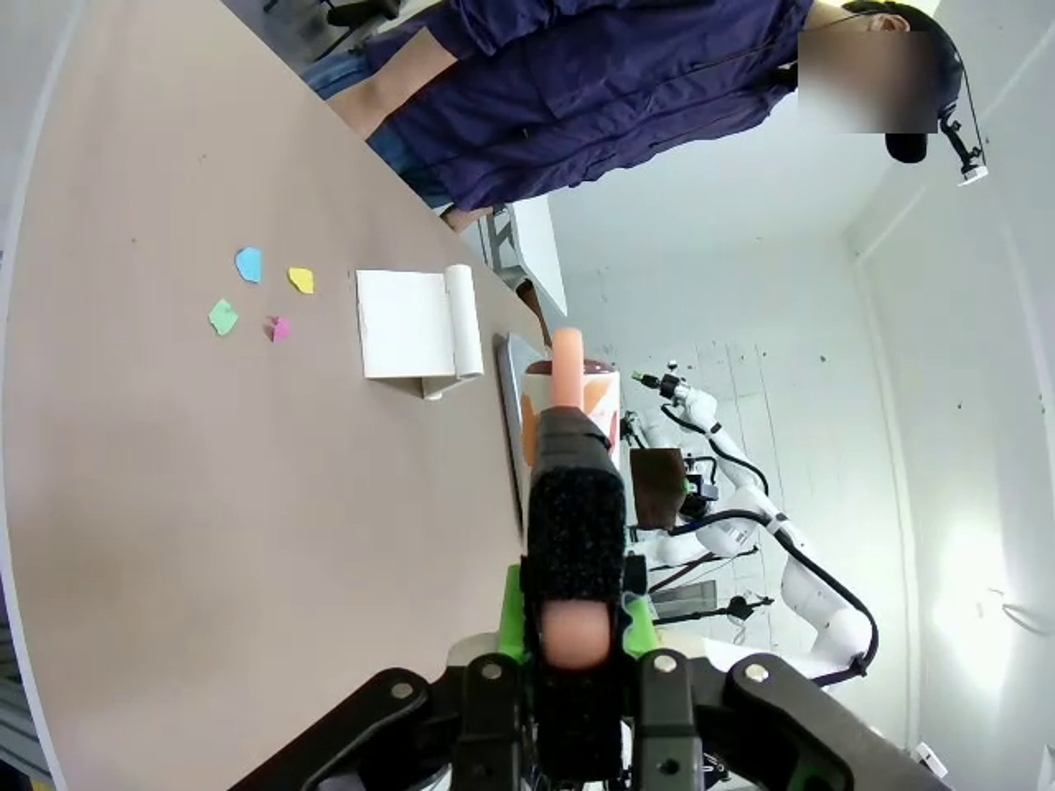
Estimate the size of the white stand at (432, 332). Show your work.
True size ≈ 10.8 cm
Edges: (361, 337), (478, 329)
Apparent size = sqrt((478 - 361)^2 + (337 - 329)^2) = 117 px
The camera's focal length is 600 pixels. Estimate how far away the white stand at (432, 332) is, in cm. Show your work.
Distance from the camera = focal length * true size / apparent size = 600 * 10.8 / 117 = 55.4 cm
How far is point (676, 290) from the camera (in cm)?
381.3
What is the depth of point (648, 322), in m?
3.844
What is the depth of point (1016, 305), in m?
2.154
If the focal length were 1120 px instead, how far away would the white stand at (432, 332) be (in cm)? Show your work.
Distance from the camera = focal length * true size / apparent size = 1120 * 10.8 / 117 = 103.4 cm
